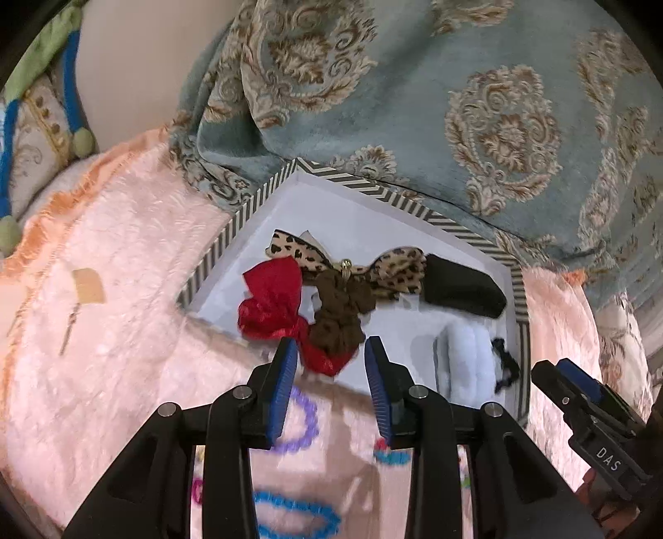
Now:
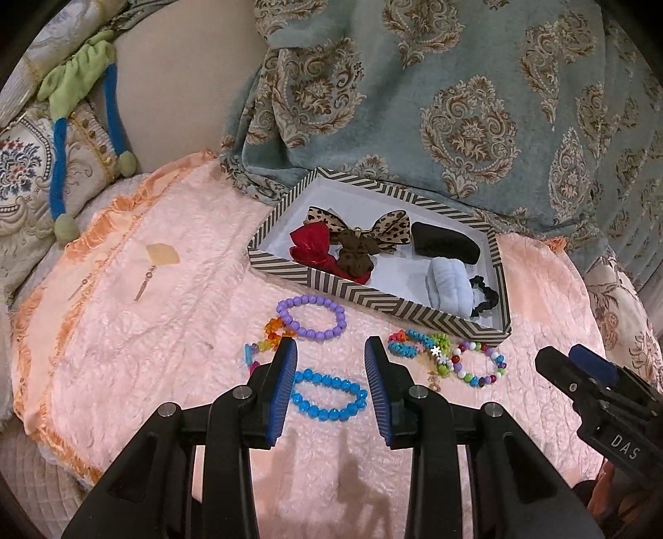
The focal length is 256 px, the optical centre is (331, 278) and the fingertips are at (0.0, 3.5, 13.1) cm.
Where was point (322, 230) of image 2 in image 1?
[291, 272]
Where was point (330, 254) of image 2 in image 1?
[302, 314]
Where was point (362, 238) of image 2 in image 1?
[352, 286]
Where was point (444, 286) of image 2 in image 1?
[460, 370]
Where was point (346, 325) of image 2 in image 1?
[318, 431]
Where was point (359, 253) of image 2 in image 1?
[346, 318]
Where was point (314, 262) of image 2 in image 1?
[275, 331]
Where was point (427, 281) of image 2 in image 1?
[436, 350]
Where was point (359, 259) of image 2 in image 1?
[344, 329]
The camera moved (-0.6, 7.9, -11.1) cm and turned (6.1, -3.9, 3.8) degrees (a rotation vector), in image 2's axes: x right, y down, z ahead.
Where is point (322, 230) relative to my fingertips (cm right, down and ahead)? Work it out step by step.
In image 1: (291, 272)
Lens distortion: small
Without the rotation = (291, 272) rotated by (-6.1, 3.9, -3.8) degrees = (309, 301)
Shift in y = 301 - 230 = 71 px
Pixels from centre = 301 - 278 = 23 px
Depth = (focal length × move down - pixels from centre × move ahead) / shift = (256 × 7.9 - 23 × (-11.1)) / 71 = (2022.4 - (-255.3)) / 71 = 2277.7 / 71 = 32.1 cm
Right of the camera = (x - centre x) × depth / focal length = (322 - 331) × 32.1 / 256 = -1.1 cm
Down from the camera = (y - centre y) × depth / focal length = (230 - 278) × 32.1 / 256 = -6.0 cm
Offset = (right, down, depth) - fingertips = (-1.1, -6.0, 32.1) - (0.0, 3.5, 13.1) = (-1.1, -9.5, 19.0) cm
Between the fingers? no
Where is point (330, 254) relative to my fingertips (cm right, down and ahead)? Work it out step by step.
In image 1: (302, 314)
Lens distortion: small
Without the rotation = (302, 314) rotated by (-6.1, 3.9, -3.8) degrees = (323, 343)
Shift in y = 343 - 254 = 89 px
Pixels from centre = 343 - 278 = 65 px
Depth = (focal length × move down - pixels from centre × move ahead) / shift = (256 × 7.9 - 65 × (-11.1)) / 89 = (2022.4 - (-721.5)) / 89 = 2743.9 / 89 = 30.8 cm
Right of the camera = (x - centre x) × depth / focal length = (330 - 331) × 30.8 / 256 = -0.1 cm
Down from the camera = (y - centre y) × depth / focal length = (254 - 278) × 30.8 / 256 = -2.9 cm
Offset = (right, down, depth) - fingertips = (-0.1, -2.9, 30.8) - (0.0, 3.5, 13.1) = (-0.1, -6.4, 17.7) cm
Between the fingers? no
